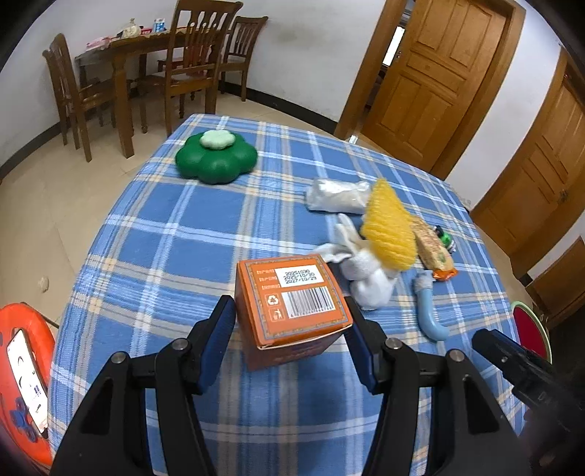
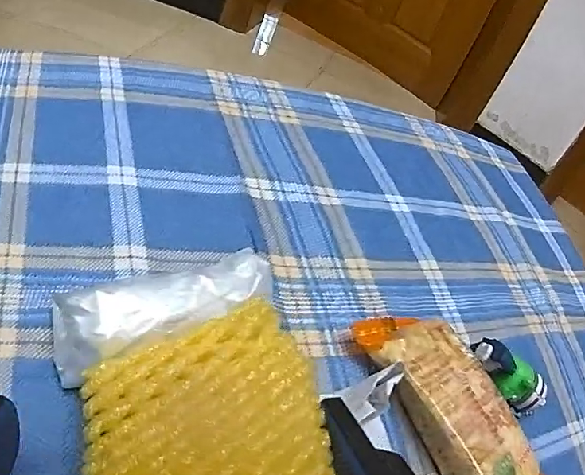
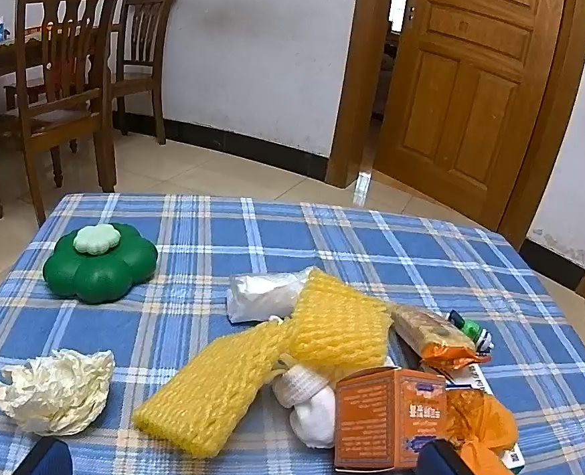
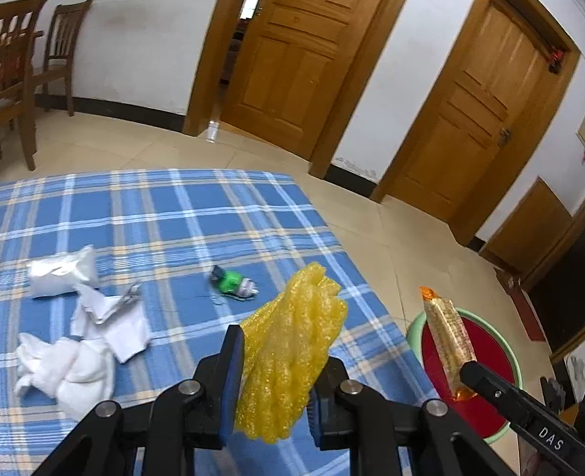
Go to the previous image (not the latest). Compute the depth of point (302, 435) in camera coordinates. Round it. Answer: Roughly 8 in from the viewpoint.
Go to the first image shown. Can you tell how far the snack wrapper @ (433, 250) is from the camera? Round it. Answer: About 8 in.
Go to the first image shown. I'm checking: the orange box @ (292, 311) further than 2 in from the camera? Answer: yes
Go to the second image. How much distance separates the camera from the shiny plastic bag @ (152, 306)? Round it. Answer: Estimated at 5 in.
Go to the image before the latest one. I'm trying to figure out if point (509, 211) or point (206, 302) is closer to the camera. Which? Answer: Point (206, 302) sits closer.
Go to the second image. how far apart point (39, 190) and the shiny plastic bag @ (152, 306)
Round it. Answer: It's about 4 in.
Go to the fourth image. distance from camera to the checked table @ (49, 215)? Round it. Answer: Around 9 in.
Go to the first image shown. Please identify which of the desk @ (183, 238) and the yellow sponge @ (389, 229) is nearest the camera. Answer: The yellow sponge, by the look of it.
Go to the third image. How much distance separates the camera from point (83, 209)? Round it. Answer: Around 16 in.
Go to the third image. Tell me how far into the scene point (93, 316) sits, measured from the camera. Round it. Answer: 11 in.
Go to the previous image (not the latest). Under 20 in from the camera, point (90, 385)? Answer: yes
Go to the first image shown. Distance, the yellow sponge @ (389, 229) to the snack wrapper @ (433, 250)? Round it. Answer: I'd say 4 in.
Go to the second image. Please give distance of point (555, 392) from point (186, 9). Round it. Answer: It's about 71 in.
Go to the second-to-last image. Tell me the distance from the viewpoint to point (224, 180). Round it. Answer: Close to 74 in.
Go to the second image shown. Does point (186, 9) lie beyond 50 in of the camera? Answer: yes
